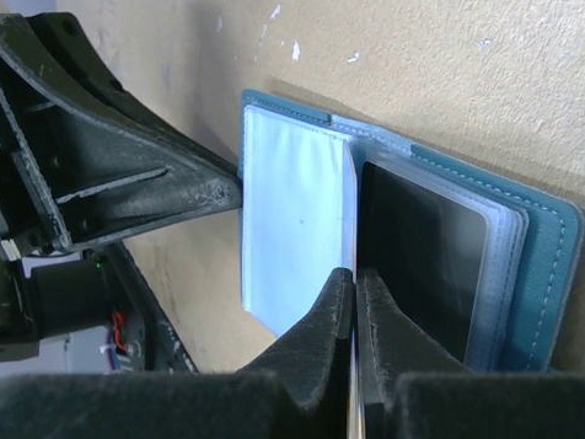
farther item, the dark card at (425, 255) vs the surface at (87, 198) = surface at (87, 198)
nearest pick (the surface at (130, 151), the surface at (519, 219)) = surface at (519, 219)
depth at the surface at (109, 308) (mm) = 480
